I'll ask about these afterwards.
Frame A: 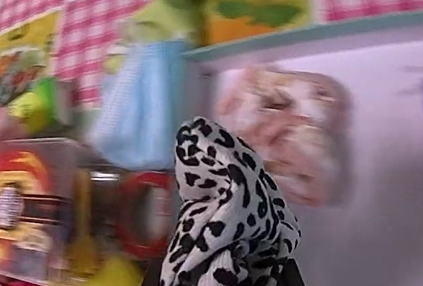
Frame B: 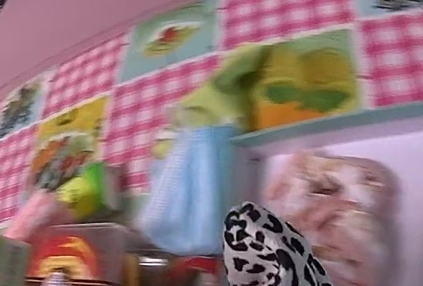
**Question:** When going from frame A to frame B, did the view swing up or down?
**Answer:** Up

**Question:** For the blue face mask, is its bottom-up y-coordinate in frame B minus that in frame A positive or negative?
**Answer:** Negative

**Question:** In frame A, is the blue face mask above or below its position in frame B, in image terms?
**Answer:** Above

